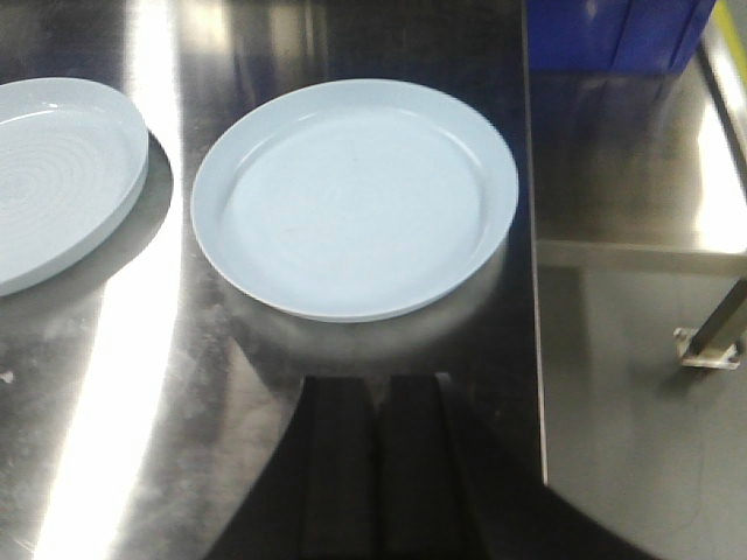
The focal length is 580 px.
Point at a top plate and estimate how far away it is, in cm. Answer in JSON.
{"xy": [354, 198], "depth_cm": 34.7}
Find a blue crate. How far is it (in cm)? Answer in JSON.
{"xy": [587, 35], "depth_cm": 99.5}
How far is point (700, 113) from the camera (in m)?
0.962
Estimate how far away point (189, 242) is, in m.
0.338
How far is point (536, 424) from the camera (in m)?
0.261
